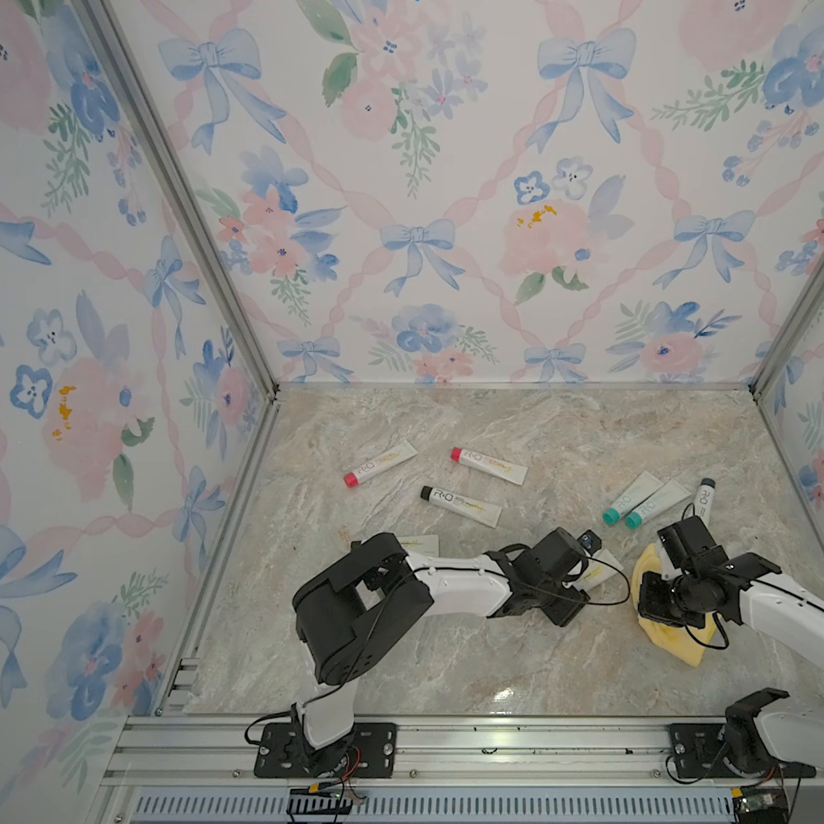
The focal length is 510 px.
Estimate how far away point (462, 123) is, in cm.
83.1
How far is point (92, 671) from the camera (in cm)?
71.2
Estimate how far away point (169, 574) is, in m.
0.881
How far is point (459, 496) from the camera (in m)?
1.044
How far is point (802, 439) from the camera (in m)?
1.112
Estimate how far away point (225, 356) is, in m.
1.089
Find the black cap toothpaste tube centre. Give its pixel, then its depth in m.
(483, 512), 1.020 m
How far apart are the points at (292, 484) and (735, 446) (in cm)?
95.3
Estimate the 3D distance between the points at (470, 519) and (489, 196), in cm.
60.1
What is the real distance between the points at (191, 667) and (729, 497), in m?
1.035
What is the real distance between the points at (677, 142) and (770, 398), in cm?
66.6
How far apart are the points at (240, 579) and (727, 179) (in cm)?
112.0
